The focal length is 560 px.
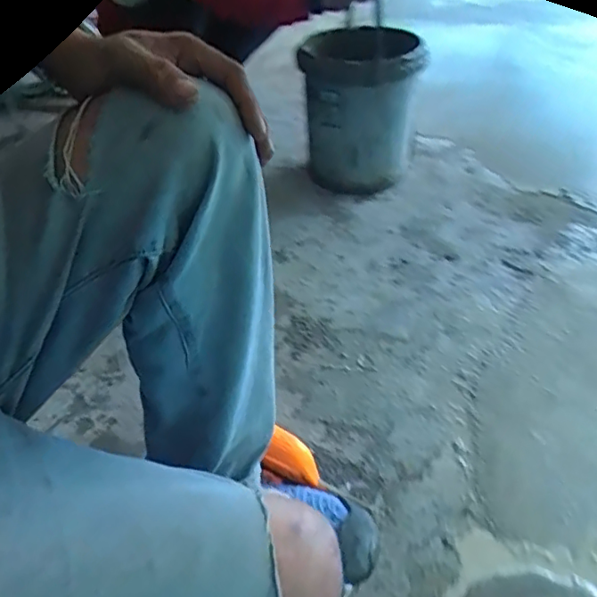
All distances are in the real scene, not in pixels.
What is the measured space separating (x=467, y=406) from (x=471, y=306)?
0.261 metres

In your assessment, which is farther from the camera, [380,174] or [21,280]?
[380,174]

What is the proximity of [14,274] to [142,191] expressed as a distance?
118mm

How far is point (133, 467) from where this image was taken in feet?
1.492

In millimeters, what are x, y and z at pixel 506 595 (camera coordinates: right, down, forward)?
(239, 341, 643)

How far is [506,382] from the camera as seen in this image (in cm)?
91.7

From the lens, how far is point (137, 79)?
1.315 ft

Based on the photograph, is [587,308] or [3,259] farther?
[587,308]

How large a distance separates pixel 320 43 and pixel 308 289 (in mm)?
608

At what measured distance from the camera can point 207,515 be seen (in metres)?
0.420

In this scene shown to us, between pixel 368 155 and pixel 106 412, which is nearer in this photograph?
pixel 106 412

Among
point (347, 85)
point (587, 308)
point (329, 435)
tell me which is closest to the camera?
point (329, 435)

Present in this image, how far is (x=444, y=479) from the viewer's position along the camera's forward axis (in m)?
0.768

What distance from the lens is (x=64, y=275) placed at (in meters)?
0.423

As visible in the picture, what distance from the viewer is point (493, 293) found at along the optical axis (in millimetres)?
1081

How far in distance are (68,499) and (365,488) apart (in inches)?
17.23

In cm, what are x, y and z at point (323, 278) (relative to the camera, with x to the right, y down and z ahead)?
(5.2, -4.1, 113.7)

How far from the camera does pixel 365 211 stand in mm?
1317

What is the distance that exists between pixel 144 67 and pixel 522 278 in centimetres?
91.4

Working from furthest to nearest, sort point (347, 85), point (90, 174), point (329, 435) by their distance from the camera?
point (347, 85) → point (329, 435) → point (90, 174)

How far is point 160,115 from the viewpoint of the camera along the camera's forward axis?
395mm

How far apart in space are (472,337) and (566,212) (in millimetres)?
614

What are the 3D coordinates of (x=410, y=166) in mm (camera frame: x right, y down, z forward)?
(304, -360, 1523)
